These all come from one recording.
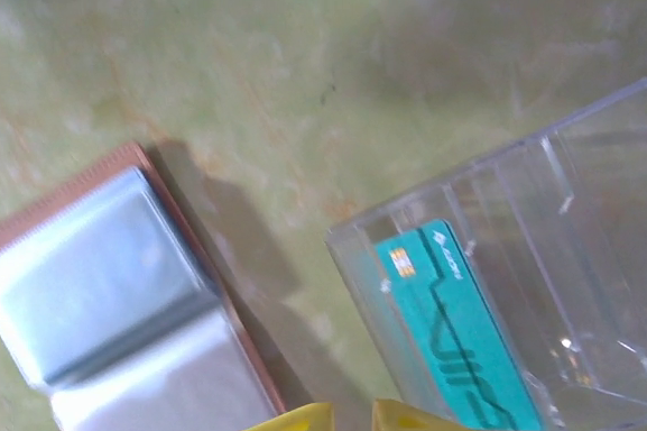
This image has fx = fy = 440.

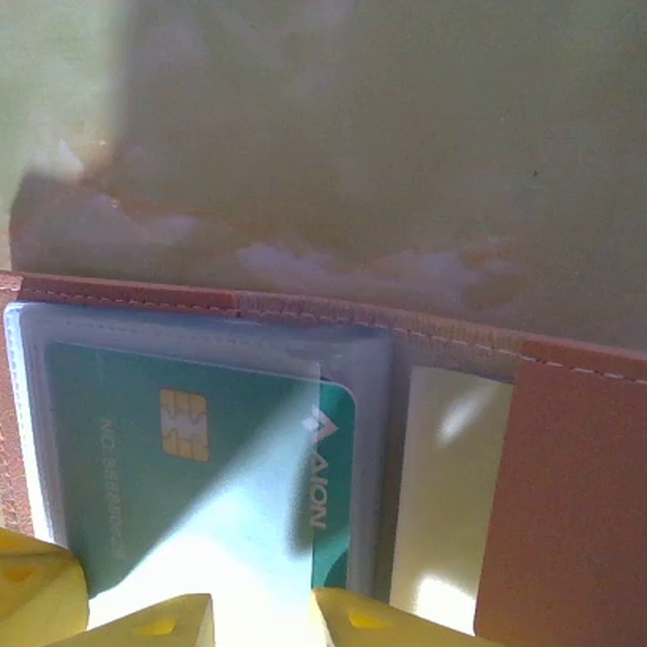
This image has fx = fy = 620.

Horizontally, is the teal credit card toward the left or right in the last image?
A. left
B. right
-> A
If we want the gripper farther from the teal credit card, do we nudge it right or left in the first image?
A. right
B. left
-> B
